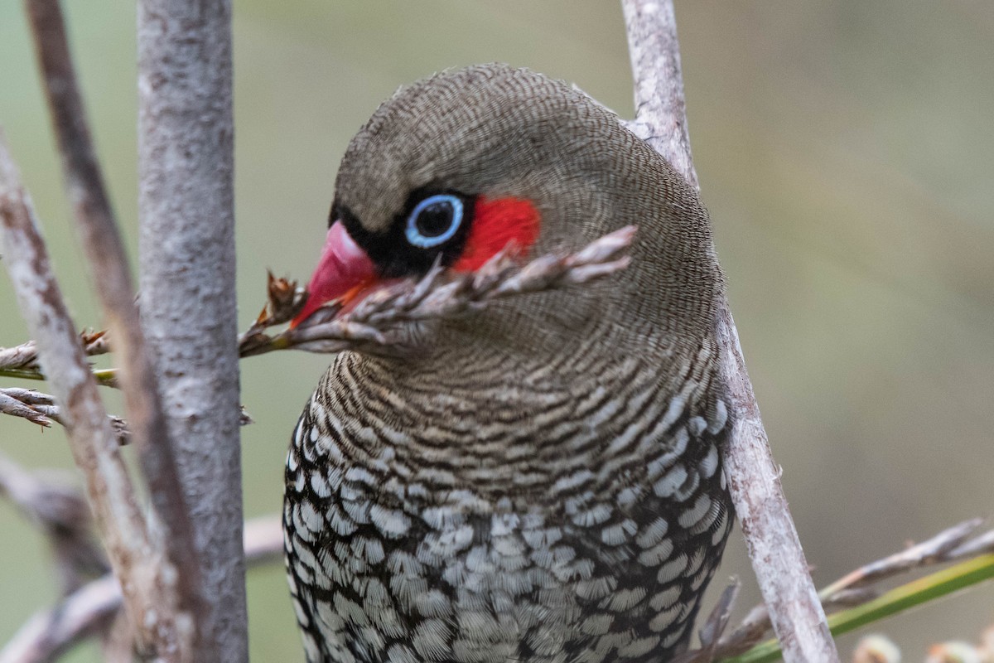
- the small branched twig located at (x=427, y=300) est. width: 0.4 centimeters.
